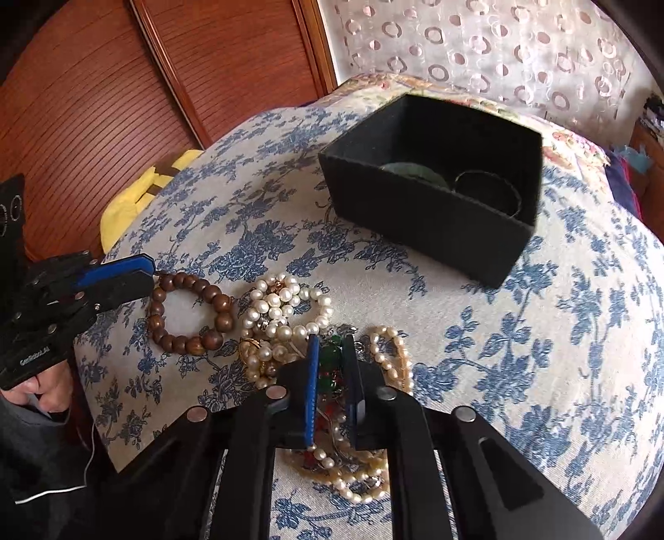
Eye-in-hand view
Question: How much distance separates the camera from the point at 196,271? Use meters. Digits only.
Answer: 0.195

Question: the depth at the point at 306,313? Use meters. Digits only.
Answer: 0.154

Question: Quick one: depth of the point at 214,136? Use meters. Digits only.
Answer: 0.758

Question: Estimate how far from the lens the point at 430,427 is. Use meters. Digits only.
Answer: 0.068

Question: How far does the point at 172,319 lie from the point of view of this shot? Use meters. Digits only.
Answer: 0.175

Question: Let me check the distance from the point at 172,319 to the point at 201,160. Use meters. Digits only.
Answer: 0.265

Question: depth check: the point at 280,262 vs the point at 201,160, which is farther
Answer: point at 201,160

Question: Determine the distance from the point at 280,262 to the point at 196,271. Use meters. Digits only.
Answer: 0.080

